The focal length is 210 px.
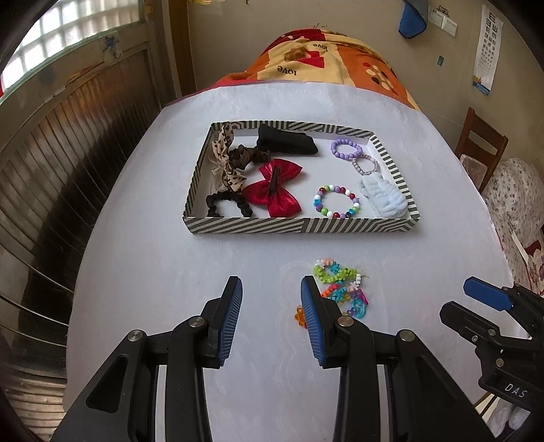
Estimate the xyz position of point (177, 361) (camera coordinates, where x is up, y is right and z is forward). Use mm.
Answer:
(-44, -31, 54)

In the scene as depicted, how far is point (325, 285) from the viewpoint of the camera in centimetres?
23.4

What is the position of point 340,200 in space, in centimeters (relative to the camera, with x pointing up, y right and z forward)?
(4.3, 10.5, 30.5)

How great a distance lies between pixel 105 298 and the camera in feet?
0.67

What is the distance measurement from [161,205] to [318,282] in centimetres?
24.9

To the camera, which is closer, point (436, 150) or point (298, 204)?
point (298, 204)

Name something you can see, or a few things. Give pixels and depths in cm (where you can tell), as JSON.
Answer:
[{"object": "striped tray", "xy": [299, 225], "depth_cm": 25.2}, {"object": "multicolour bead bracelet", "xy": [337, 202]}, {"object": "patterned blanket", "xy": [323, 57], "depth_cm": 44.4}, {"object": "wooden chair", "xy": [479, 142]}, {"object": "red bow", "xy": [275, 186], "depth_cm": 29.0}, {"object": "purple bead bracelet", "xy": [347, 149]}]

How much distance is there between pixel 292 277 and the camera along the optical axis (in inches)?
9.38

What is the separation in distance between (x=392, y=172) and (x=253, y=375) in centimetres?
37.1

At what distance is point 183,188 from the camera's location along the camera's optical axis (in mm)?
305

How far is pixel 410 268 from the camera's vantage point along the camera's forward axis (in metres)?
0.25

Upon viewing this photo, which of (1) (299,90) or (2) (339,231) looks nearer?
(2) (339,231)

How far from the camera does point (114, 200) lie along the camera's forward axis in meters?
0.29

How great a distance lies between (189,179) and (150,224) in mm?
97

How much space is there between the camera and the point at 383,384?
0.17 meters

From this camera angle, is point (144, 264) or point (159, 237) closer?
point (144, 264)

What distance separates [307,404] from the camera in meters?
0.16

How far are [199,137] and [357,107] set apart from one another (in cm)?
37.2
